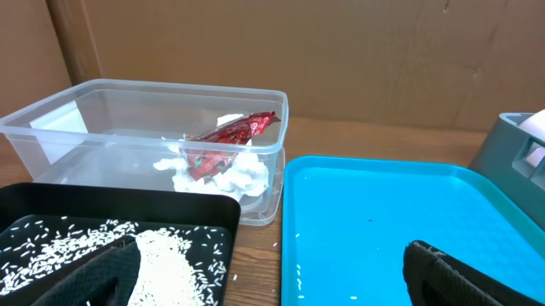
| L/R of the red wrapper w.r.t. gripper | left |
| required lateral move for the black tray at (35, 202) | left |
| gripper advance to level with the red wrapper (cm) | 18.7 |
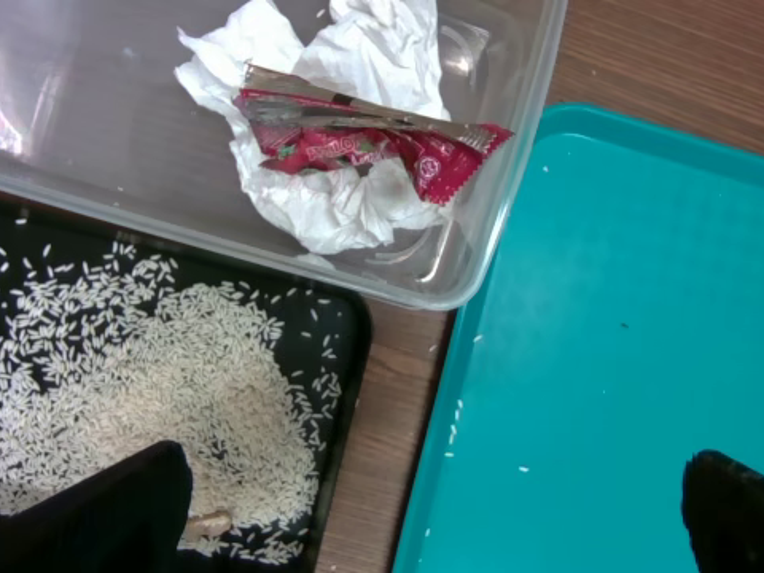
| L/R of the black tray at (81, 237) w.r.t. gripper | left |
| required lateral move for the red wrapper at (319, 136) | left |
| gripper advance to level with the teal tray at (694, 317) (cm) | 22.3 |
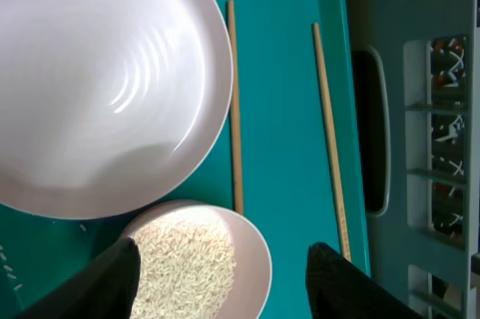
| L/R of the plate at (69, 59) w.r.t. gripper | left |
| gripper advance to level with the plate (cm) | 13.7 |
